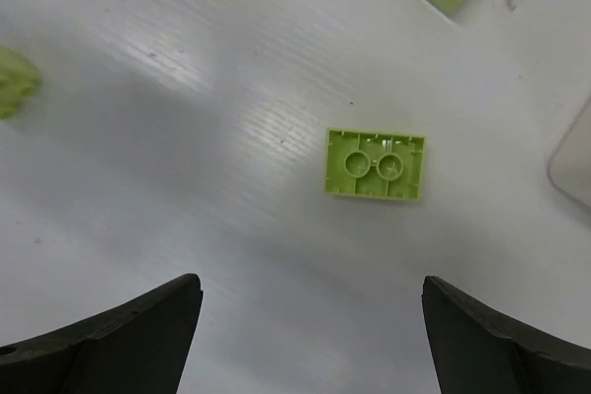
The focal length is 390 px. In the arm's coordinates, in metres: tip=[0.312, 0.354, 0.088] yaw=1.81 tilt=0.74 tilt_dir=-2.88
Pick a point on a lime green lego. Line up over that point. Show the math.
Lime green lego: pixel (379, 165)
Going straight down, the gripper lands at: (317, 253)
Error right in the picture ~ 0.030 m
Error up in the picture ~ 0.046 m
Picture right, in the arm's axes = (cos(yaw), sin(yaw)) = (cos(1.81), sin(1.81)) = (-0.237, 0.972)
Picture up, in the arm's axes = (-sin(yaw), cos(yaw)) = (-0.972, -0.237)
Move = error right * picture right + error up * picture up = 0.030 * (-0.237, 0.972) + 0.046 * (-0.972, -0.237) = (-0.052, 0.018) m
New position = tip + move = (0.312, 0.354) + (-0.052, 0.018) = (0.260, 0.372) m
Length of the move = sqrt((-0.052)**2 + 0.018**2) = 0.055 m
Already lined up (within 0.02 m)? 0.055 >= 0.02, so no
